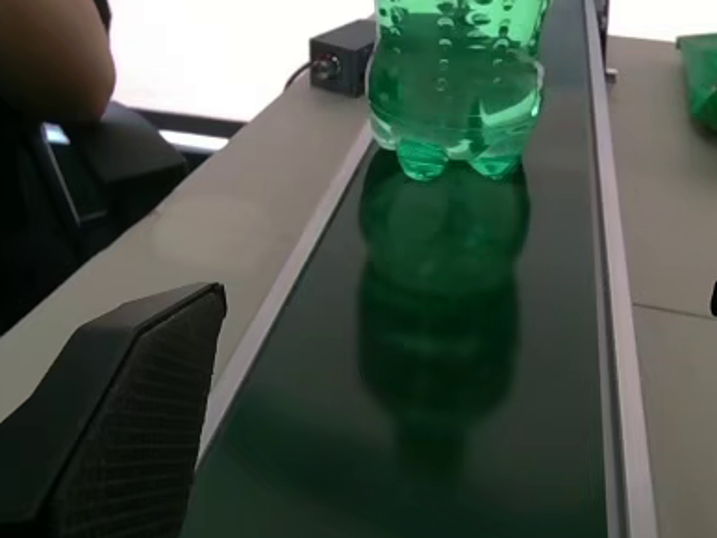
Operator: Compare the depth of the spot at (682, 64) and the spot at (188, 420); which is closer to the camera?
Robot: The spot at (188, 420).
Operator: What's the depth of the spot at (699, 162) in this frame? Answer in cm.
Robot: Roughly 40.3 cm.
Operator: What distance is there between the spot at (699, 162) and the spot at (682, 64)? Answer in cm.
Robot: Roughly 16.3 cm.
